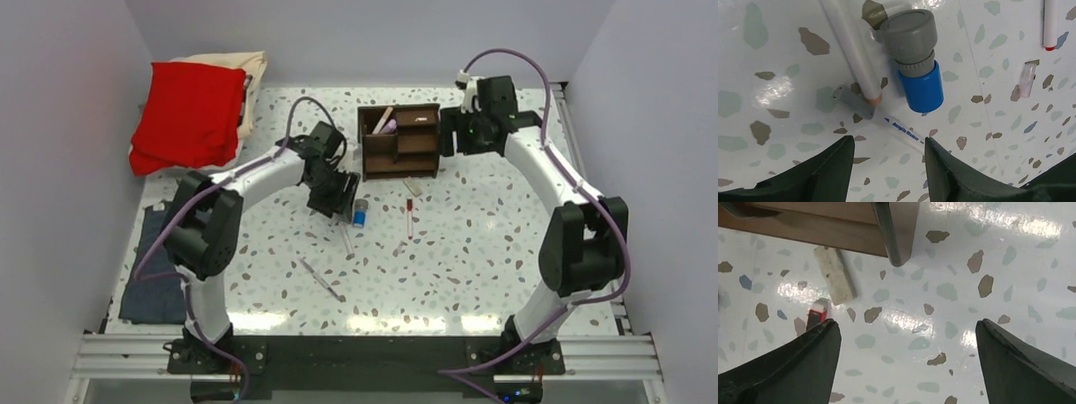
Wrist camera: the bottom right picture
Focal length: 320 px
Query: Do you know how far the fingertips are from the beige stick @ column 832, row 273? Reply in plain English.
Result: Measured at the fingertips, my distance to the beige stick @ column 832, row 273 is 15.0 cm.
